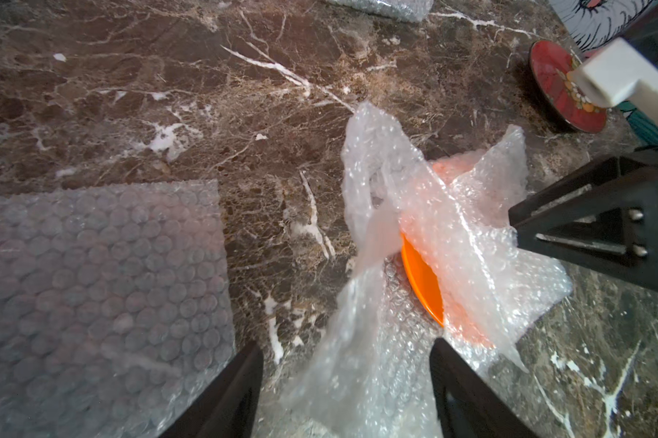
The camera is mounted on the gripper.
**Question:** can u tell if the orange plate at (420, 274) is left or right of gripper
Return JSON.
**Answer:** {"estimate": "right"}

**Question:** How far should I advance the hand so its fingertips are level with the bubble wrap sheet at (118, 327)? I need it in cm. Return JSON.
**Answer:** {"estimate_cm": 3.2}

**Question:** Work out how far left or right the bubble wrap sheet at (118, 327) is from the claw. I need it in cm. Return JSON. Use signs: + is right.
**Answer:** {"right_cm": -12.6}

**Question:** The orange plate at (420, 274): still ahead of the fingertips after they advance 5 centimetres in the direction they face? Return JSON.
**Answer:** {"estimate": true}

